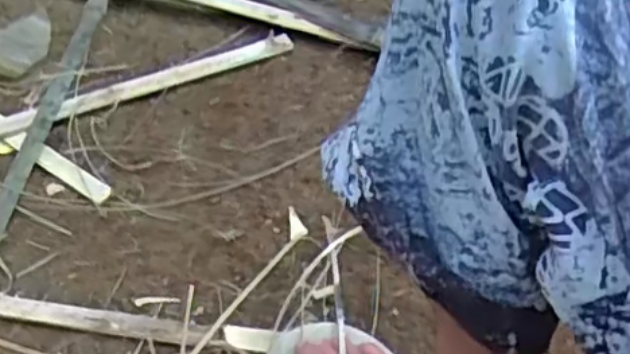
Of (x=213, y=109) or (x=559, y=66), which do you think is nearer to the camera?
(x=559, y=66)

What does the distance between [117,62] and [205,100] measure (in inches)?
5.64

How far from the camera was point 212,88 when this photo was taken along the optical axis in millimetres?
1022

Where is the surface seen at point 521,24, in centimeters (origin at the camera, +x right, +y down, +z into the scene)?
(10.0, -7.4, 40.2)

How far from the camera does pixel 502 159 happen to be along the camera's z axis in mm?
447

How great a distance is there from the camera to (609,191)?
1.374ft

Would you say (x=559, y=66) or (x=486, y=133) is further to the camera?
(x=486, y=133)

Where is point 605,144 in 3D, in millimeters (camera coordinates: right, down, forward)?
(141, -16, 408)

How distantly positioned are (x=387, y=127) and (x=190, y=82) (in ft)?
1.78

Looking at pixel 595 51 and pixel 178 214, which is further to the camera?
pixel 178 214

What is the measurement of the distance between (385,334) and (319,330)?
7.6 centimetres

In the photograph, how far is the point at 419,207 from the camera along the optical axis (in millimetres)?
540

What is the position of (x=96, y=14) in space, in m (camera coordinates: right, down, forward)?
(-0.303, -0.225, 1.117)

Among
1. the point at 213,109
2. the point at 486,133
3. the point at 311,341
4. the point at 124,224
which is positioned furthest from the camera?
the point at 213,109

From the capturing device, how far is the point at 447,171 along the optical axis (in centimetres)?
48.2

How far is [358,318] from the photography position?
838mm

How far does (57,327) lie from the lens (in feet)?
2.68

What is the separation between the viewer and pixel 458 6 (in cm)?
42.6

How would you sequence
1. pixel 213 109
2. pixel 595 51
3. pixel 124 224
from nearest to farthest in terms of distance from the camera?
pixel 595 51 → pixel 124 224 → pixel 213 109

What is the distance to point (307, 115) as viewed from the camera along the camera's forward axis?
3.275 feet

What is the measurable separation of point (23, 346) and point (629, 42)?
629 millimetres

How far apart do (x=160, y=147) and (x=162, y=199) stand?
0.08 metres

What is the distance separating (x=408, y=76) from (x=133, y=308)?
456 millimetres
